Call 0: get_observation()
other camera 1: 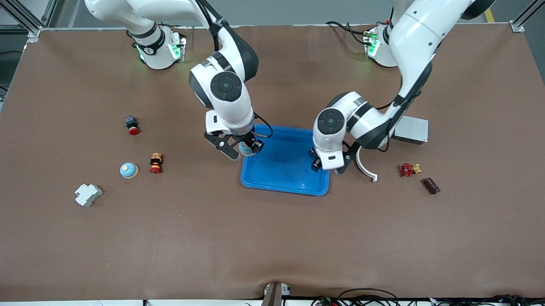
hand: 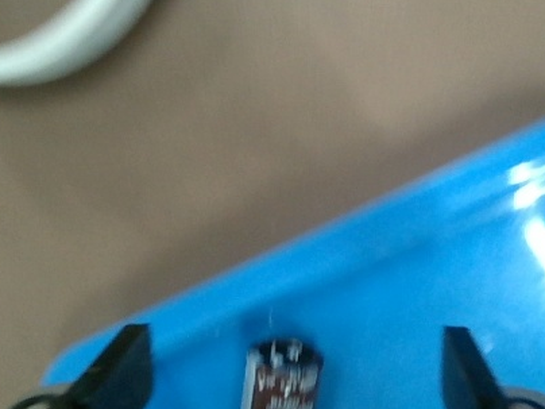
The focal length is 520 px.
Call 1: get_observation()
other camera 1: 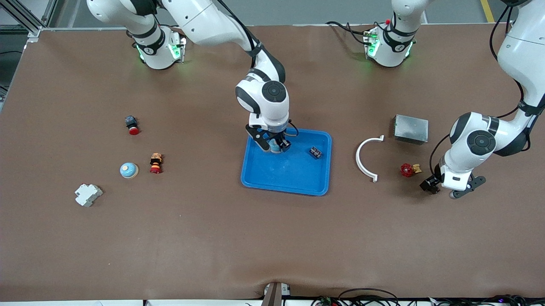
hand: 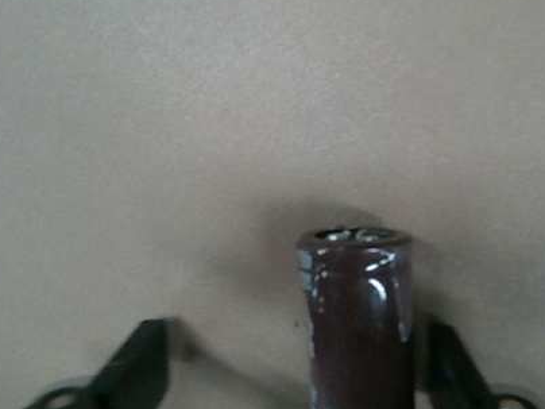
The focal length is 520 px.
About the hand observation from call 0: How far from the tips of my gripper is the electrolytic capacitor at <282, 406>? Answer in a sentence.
The gap is 4.6 cm.
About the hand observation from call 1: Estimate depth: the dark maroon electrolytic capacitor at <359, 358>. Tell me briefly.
Looks like 12.4 cm.
